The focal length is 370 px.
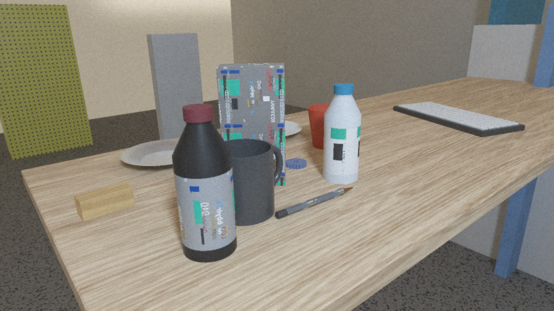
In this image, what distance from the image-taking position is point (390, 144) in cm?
77.1

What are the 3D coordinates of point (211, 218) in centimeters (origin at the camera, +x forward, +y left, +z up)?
(38.2, 6.7, -6.5)

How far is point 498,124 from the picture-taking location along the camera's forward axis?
0.841 m

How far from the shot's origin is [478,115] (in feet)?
3.023

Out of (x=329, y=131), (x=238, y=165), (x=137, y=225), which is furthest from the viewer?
(x=329, y=131)

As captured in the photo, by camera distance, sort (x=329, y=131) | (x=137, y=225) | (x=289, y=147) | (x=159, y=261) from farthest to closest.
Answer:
(x=289, y=147) > (x=329, y=131) > (x=137, y=225) > (x=159, y=261)

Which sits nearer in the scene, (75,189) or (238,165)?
(238,165)

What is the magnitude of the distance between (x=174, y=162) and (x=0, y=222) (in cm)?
246.4

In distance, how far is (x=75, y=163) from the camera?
27.51 inches

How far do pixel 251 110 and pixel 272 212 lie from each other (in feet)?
0.508

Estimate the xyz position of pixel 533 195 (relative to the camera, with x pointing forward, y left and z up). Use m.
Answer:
(1.602, -1.107, -0.174)

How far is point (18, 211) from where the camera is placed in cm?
236.5

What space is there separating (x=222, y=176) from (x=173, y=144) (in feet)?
1.375

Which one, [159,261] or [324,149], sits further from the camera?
[324,149]

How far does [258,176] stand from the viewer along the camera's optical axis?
0.454 m

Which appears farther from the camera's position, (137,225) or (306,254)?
(137,225)

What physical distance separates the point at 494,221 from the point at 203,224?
1.779 m

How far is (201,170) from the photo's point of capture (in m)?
0.363

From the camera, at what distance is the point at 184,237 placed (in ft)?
1.307

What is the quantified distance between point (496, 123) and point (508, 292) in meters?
1.091

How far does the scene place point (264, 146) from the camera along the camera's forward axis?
0.502 m

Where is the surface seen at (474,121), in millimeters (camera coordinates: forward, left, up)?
(866, -460, 78)

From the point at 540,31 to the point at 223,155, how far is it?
5.263 feet
